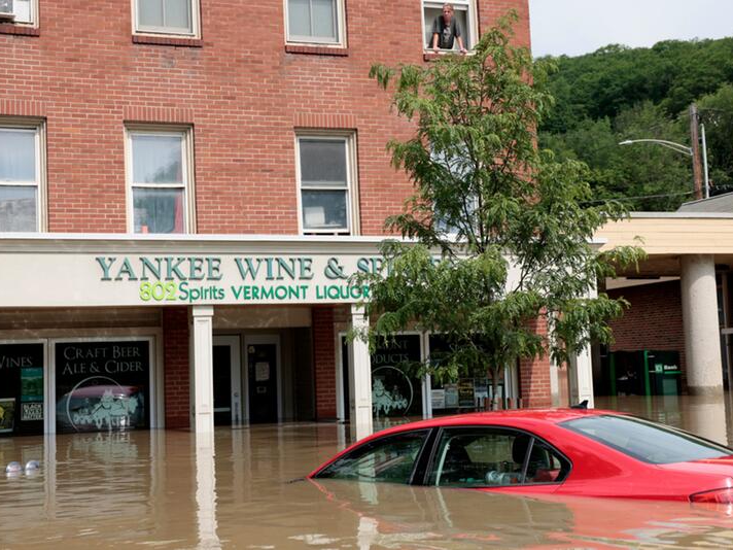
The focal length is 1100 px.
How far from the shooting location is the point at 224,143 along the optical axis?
20642 mm

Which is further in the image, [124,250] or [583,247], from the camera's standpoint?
[124,250]

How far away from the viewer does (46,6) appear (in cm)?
1984

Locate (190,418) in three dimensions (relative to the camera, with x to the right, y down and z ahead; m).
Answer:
(-3.22, 2.64, 20.09)

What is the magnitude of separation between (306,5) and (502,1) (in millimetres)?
4181

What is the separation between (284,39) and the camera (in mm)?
21381

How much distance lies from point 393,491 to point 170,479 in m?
4.68

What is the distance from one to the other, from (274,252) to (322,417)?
4.05 m

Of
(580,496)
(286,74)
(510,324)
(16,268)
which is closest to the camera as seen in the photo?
(580,496)

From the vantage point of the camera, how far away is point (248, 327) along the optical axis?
70.5 ft

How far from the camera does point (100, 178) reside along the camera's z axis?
19821 mm

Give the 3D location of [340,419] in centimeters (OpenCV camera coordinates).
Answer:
(-52, 284, 2159)

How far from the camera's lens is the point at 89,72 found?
19.9 metres

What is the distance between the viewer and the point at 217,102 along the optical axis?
20700mm

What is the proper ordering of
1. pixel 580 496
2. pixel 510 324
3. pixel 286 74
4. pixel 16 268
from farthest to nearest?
pixel 286 74 → pixel 16 268 → pixel 510 324 → pixel 580 496

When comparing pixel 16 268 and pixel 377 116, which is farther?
pixel 377 116

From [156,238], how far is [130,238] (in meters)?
0.45

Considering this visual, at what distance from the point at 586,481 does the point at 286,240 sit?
1228 centimetres

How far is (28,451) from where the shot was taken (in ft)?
54.8

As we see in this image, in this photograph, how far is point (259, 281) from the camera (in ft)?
63.2

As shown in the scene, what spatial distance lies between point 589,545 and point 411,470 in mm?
2086

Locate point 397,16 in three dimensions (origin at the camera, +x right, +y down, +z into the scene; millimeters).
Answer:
(630, -5183, 22142)
